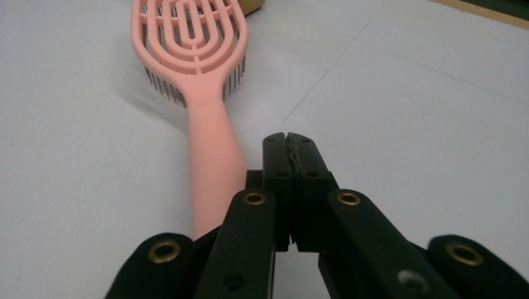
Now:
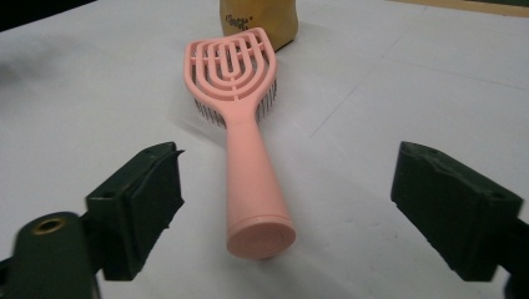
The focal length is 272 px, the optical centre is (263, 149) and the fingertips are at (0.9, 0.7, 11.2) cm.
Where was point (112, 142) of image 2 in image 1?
[32, 115]
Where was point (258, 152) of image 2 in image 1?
[229, 142]
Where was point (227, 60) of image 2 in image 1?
[187, 22]
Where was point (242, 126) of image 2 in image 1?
[207, 107]
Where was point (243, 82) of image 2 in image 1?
[208, 53]
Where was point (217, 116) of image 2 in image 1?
[174, 91]
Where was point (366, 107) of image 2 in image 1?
[339, 93]
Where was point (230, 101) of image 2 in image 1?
[191, 75]
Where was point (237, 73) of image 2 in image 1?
[200, 40]
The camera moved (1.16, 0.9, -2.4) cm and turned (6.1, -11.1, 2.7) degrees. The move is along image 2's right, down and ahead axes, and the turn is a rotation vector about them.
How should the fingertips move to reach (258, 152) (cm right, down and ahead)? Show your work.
Same point in image 1: (229, 142)
Lens distortion: small
Without the rotation = (229, 142) rotated by (-6.1, 11.1, -2.7) degrees = (282, 171)
Shift in x = 282 - 258 = 24 px
Pixels from centre = 282 - 263 = 19 px
Depth = (focal length × move right - pixels from centre × move ahead) / shift = (272 × 1.16 - 19 × (-2.4)) / 24 = (315.52 - (-45.6)) / 24 = 361.12 / 24 = 15.0 cm
Right of the camera = (x - centre x) × depth / focal length = (258 - 263) × 15.0 / 272 = -0.3 cm
Down from the camera = (y - centre y) × depth / focal length = (152 - 149) × 15.0 / 272 = 0.2 cm
From the fingertips = (right, down, depth) - fingertips = (-0.3, 0.2, 15.0) - (0.9, 0.7, 11.2) = (-1.2, -0.5, 3.8) cm
Between the fingers? no
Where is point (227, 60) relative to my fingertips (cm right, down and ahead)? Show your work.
Same point in image 1: (187, 22)
Lens distortion: small, but there's too little parallax to triangulate reliably
Depth ≈ 22.0 cm
Right of the camera = (x - centre x) × depth / focal length = (227 - 263) × 22.0 / 272 = -2.9 cm
Down from the camera = (y - centre y) × depth / focal length = (60 - 149) × 22.0 / 272 = -7.2 cm
From the fingertips = (right, down, depth) - fingertips = (-2.9, -7.2, 22.0) - (0.9, 0.7, 11.2) = (-3.8, -7.9, 10.8) cm
Between the fingers? no
